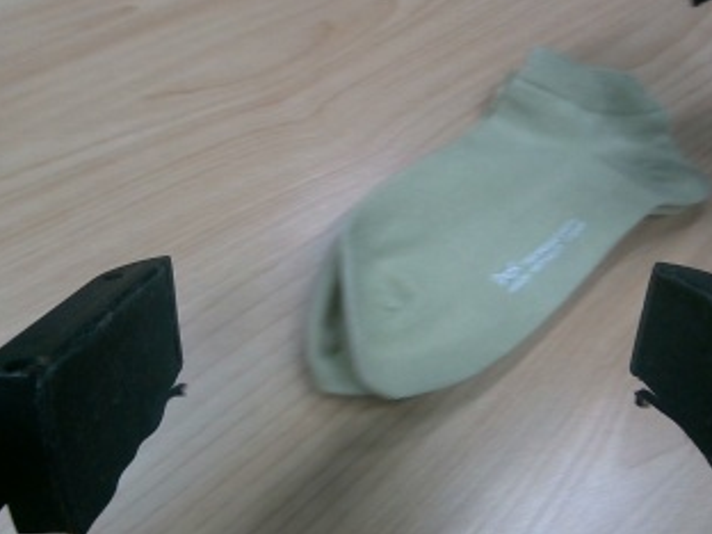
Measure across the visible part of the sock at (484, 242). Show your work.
Real span: about 7.8 cm
Edge pixels: (420, 159), (545, 319)
Span in pixels = sqrt((545 - 420)^2 + (319 - 159)^2) = 203 px
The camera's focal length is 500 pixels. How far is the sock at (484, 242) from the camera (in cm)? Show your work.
Distance = focal length * real span / span in pixels = 500 * 7.8 / 203 = 19.2 cm
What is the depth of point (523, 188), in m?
0.210
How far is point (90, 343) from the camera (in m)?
0.067
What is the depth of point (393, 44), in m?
0.249
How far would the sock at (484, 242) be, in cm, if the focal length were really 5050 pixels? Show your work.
Distance = focal length * real span / span in pixels = 5050 * 7.8 / 203 = 194.0 cm
